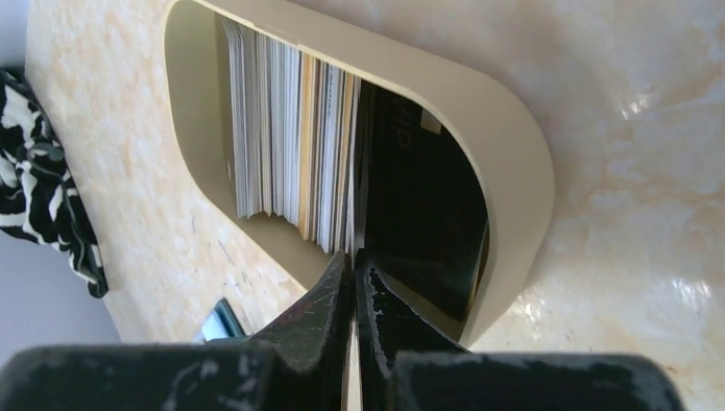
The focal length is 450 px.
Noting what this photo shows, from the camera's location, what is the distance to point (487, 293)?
0.125 meters

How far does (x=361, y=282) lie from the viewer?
4.44 inches

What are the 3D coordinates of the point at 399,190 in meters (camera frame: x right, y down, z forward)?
(0.015, -0.006, 0.184)

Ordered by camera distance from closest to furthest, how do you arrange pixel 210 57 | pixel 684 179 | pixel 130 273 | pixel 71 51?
1. pixel 684 179
2. pixel 210 57
3. pixel 71 51
4. pixel 130 273

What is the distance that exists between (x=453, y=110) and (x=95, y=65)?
1.503 feet

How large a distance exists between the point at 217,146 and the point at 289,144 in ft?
0.246

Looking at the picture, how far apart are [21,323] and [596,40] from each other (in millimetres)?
1088

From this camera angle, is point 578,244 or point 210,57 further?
point 210,57

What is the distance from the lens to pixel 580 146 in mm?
131

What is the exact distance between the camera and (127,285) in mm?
703

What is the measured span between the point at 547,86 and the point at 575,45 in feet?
0.045

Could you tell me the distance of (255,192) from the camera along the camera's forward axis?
0.211 m

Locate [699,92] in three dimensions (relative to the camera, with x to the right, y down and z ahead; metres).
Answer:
(0.081, -0.027, 0.106)

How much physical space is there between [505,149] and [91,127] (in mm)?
567

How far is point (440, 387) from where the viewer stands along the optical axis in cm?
3.2

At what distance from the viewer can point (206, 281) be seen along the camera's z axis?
0.419m

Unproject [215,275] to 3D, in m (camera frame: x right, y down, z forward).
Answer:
(-0.128, 0.061, 0.394)

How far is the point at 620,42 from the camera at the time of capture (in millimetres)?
115

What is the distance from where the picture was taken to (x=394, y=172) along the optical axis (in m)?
0.183

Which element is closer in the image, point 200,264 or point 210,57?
point 210,57

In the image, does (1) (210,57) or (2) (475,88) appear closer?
(2) (475,88)

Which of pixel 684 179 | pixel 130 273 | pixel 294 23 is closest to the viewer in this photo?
pixel 684 179
